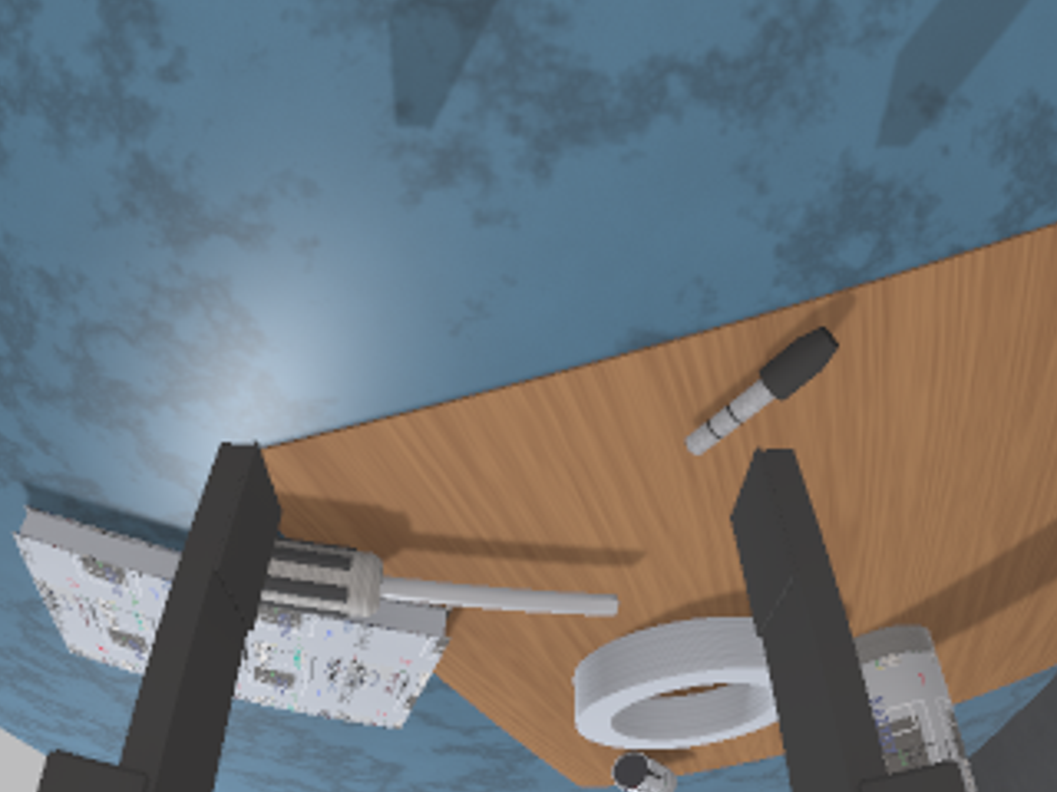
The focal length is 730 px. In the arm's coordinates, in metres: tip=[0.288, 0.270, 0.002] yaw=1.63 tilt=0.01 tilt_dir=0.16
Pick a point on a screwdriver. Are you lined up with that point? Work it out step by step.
Screwdriver: pixel (358, 585)
Spot straight below the gripper: (508, 315)
Error right in the image ≈ -0.047 m
Error up in the image ≈ -0.098 m
Image right, in the arm's axes = (cos(yaw), sin(yaw)) = (cos(1.63), sin(1.63)) = (-0.059, 0.998)
Image up, in the arm's axes = (-sin(yaw), cos(yaw)) = (-0.998, -0.059)
Move = error right * image right + error up * image up = -0.047 * (-0.059, 0.998) + (-0.098) * (-0.998, -0.059) = (0.101, -0.041) m
Goal = tip + move = (0.288, 0.270) + (0.101, -0.041) = (0.389, 0.229) m
Length of the move = sqrt(0.101^2 + (-0.041)^2) = 0.109 m
Lined up (within 0.02 m)? 0.109 >= 0.02, so no
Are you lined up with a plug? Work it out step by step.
Plug: pixel (767, 384)
Spot straight below the gripper: (508, 315)
Error right in the image ≈ 0.066 m
Error up in the image ≈ -0.014 m
Image right, in the arm's axes = (cos(yaw), sin(yaw)) = (cos(1.63), sin(1.63)) = (-0.059, 0.998)
Image up, in the arm's axes = (-sin(yaw), cos(yaw)) = (-0.998, -0.059)
Move = error right * image right + error up * image up = 0.066 * (-0.059, 0.998) + (-0.014) * (-0.998, -0.059) = (0.010, 0.067) m
Goal = tip + move = (0.288, 0.270) + (0.010, 0.067) = (0.298, 0.337) m
Length of the move = sqrt(0.010^2 + 0.067^2) = 0.068 m
Lined up (within 0.02 m)? 0.068 >= 0.02, so no
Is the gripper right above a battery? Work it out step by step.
Battery: pixel (642, 777)
Spot straight below the gripper: (508, 315)
Error right in the image ≈ 0.086 m
Error up in the image ≈ -0.342 m
Image right, in the arm's axes = (cos(yaw), sin(yaw)) = (cos(1.63), sin(1.63)) = (-0.059, 0.998)
Image up, in the arm's axes = (-sin(yaw), cos(yaw)) = (-0.998, -0.059)
Move = error right * image right + error up * image up = 0.086 * (-0.059, 0.998) + (-0.342) * (-0.998, -0.059) = (0.336, 0.106) m
Goal = tip + move = (0.288, 0.270) + (0.336, 0.106) = (0.624, 0.376) m
Length of the move = sqrt(0.336^2 + 0.106^2) = 0.352 m
Lined up (within 0.02 m)? 0.352 >= 0.02, so no
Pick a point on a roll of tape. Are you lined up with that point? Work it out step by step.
Roll of tape: pixel (675, 664)
Spot straight below the gripper: (508, 315)
Error right in the image ≈ 0.069 m
Error up in the image ≈ -0.159 m
Image right, in the arm's axes = (cos(yaw), sin(yaw)) = (cos(1.63), sin(1.63)) = (-0.059, 0.998)
Image up, in the arm's axes = (-sin(yaw), cos(yaw)) = (-0.998, -0.059)
Move = error right * image right + error up * image up = 0.069 * (-0.059, 0.998) + (-0.159) * (-0.998, -0.059) = (0.155, 0.078) m
Goal = tip + move = (0.288, 0.270) + (0.155, 0.078) = (0.443, 0.348) m
Length of the move = sqrt(0.155^2 + 0.078^2) = 0.174 m
Lined up (within 0.02 m)? 0.174 >= 0.02, so no
